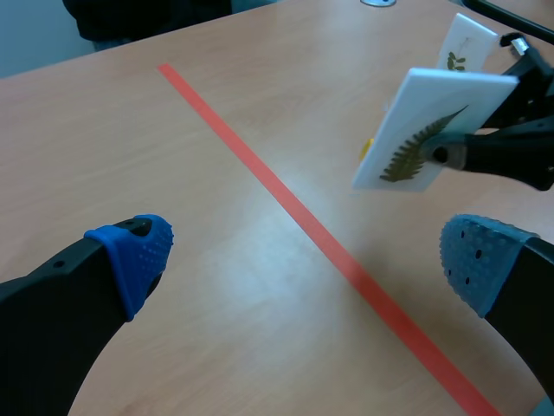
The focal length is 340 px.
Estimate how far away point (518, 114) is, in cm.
22.9
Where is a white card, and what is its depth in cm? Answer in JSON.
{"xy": [431, 94], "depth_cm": 19.1}
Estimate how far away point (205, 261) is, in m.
0.311
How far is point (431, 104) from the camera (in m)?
0.197
